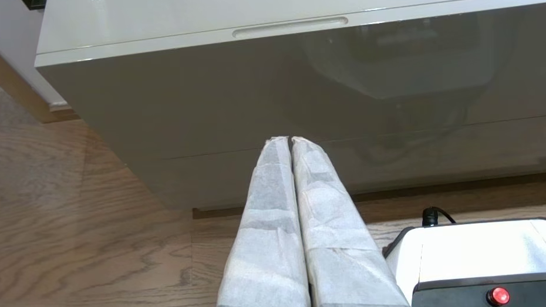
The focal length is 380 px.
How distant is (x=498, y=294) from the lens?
1.953 feet

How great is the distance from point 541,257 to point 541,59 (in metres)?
0.329

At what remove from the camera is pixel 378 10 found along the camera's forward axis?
413 millimetres

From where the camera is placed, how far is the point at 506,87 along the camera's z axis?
0.544 m

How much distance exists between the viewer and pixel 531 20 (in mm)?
429

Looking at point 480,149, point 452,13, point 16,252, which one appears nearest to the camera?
point 452,13

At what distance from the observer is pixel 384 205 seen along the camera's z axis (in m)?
0.923

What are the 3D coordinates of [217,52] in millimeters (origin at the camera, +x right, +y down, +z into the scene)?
(-61, -108, 412)

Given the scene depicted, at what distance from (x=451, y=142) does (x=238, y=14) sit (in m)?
0.460

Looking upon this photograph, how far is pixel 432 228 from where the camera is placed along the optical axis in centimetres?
65.4

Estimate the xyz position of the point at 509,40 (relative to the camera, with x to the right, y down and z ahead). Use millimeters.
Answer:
(270, -129, 453)

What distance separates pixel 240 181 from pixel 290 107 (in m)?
0.263

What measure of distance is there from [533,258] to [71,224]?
3.227 feet

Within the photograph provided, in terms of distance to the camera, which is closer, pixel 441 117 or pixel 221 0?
pixel 221 0

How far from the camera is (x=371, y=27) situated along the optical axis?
1.345 feet

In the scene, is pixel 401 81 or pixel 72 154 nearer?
pixel 401 81

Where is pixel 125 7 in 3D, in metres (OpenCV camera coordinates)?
(-0.168, -0.164, 0.428)

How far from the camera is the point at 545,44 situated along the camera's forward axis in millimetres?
468

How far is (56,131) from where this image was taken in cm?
105.7

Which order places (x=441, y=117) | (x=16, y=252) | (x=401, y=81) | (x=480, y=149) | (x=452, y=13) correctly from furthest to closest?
(x=16, y=252)
(x=480, y=149)
(x=441, y=117)
(x=401, y=81)
(x=452, y=13)

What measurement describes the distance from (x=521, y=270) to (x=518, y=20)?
0.405 m

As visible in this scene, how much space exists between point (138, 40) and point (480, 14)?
361mm

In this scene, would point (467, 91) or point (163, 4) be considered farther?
point (467, 91)
